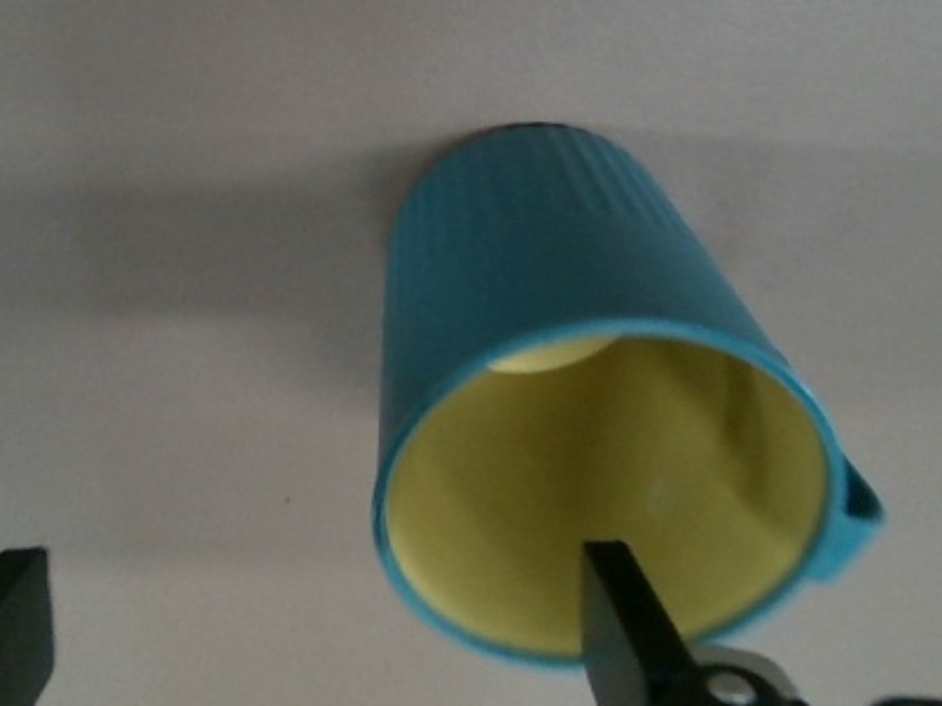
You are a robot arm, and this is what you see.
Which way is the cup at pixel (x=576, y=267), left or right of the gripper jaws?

right

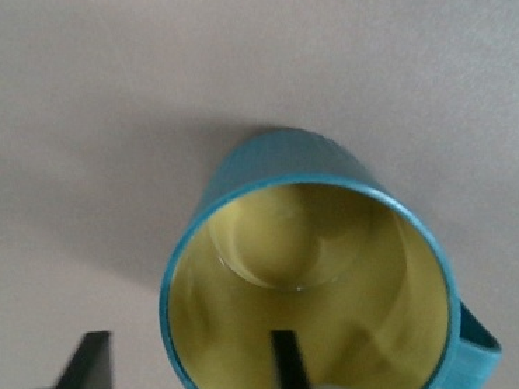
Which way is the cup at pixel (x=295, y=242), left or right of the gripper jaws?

right

